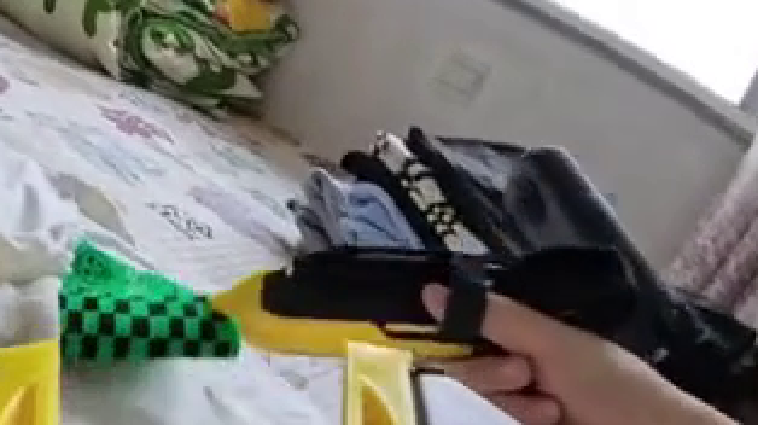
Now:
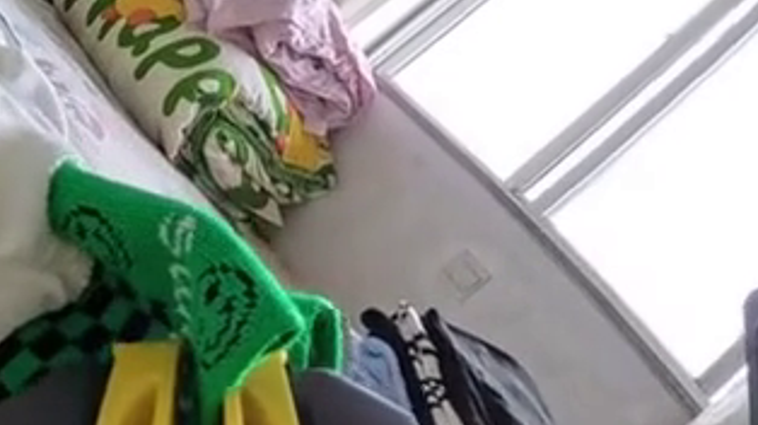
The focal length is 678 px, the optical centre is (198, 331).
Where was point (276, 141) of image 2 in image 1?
[217, 14]
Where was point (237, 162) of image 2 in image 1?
[185, 52]
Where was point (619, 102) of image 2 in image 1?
out of view
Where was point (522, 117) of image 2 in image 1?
out of view
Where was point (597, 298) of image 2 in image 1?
[606, 52]
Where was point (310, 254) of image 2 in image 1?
[297, 114]
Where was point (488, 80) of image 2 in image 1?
out of view
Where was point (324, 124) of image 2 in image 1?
out of view
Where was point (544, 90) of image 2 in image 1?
out of view
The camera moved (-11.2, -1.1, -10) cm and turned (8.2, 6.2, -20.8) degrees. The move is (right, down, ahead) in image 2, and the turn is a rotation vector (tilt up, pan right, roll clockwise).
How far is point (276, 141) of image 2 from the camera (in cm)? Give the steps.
Same point in image 1: (217, 14)
Lens distortion: too large to triangulate
Depth ≈ 189.9 cm
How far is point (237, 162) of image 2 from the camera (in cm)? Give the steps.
Same point in image 1: (185, 52)
Lens distortion: too large to triangulate
Depth ≈ 185.2 cm
